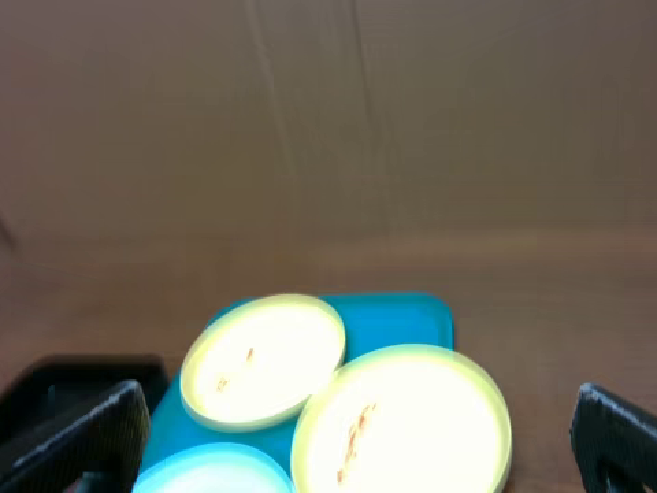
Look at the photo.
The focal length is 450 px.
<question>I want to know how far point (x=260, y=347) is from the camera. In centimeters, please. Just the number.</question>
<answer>53.4</answer>
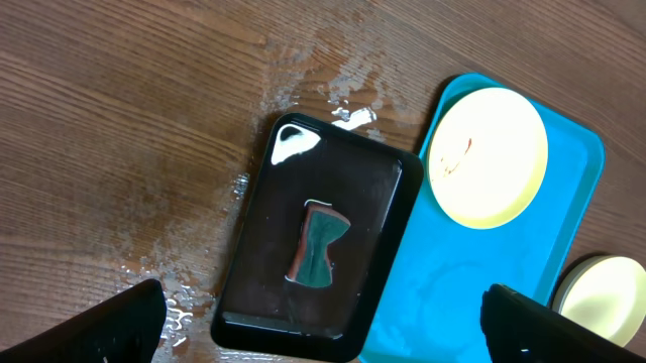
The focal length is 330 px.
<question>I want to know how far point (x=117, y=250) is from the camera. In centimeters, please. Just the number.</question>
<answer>35.1</answer>
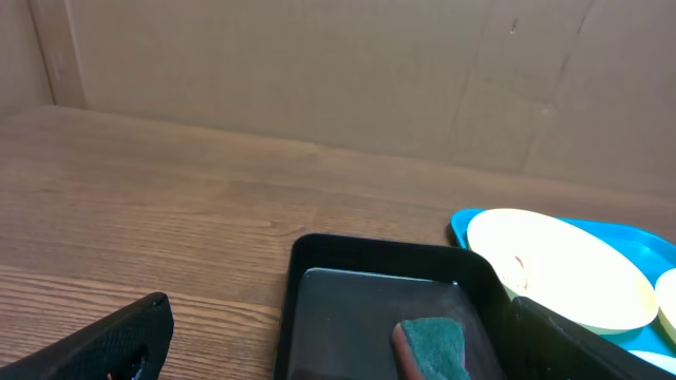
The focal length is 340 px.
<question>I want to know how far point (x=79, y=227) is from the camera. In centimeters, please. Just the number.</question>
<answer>35.0</answer>
